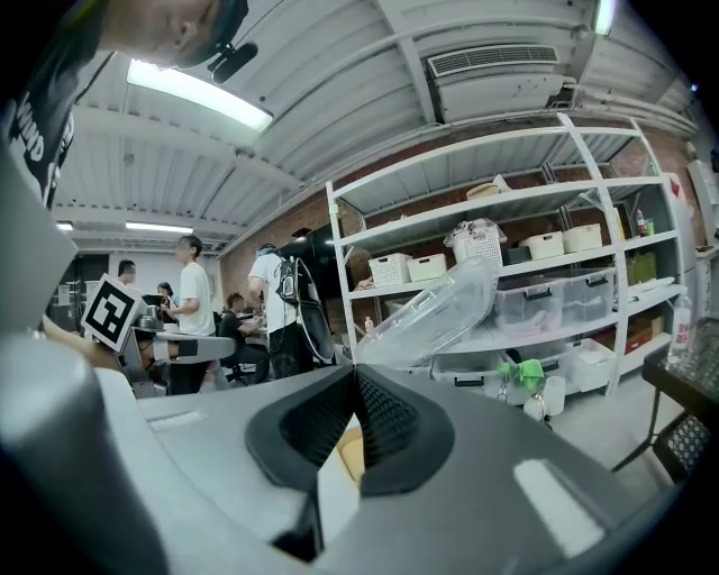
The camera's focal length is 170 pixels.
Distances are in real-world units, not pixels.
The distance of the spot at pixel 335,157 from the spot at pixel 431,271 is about 2.1 m.
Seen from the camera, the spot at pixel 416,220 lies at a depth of 1.0 m.
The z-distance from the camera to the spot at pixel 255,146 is 1.5 m.
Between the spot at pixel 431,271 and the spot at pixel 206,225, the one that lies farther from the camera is the spot at pixel 206,225.
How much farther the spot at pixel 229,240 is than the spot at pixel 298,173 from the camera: 1.7 m.
